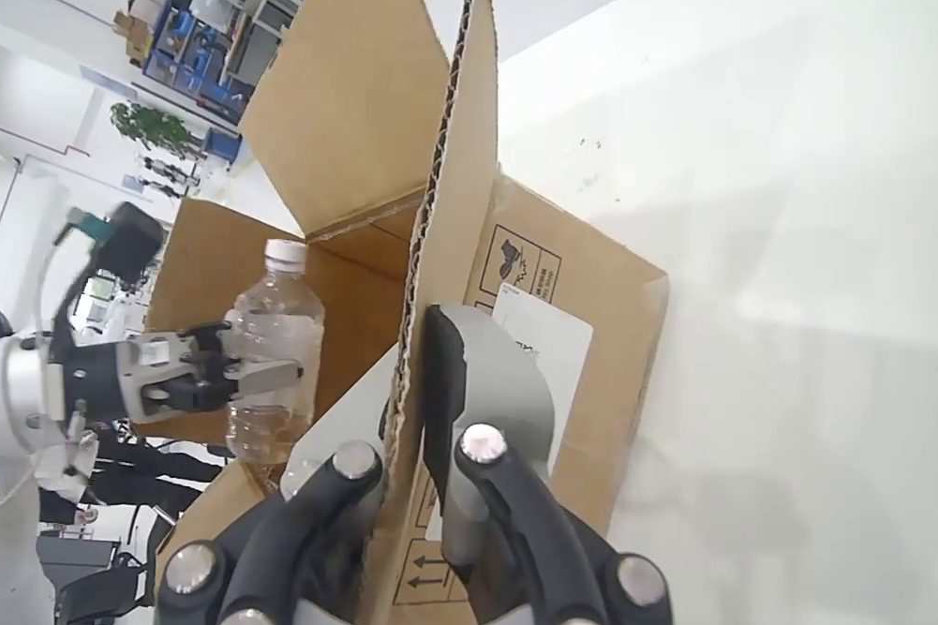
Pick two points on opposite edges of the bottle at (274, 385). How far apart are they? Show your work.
Physical span ≈ 17.9 cm
Edge pixels: (274, 464), (276, 240)
Apparent span = √((276 − 274)² + (464 − 240)²) = 224 px
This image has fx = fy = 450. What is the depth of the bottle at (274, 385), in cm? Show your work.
Distance = focal length × physical span ÷ apparent span = 450 × 17.9 ÷ 224 = 36.0 cm
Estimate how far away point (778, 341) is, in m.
0.24
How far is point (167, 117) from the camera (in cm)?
569.9
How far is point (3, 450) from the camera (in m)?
0.27
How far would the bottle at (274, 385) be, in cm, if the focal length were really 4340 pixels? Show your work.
Distance = focal length × physical span ÷ apparent span = 4340 × 17.9 ÷ 224 = 346.8 cm
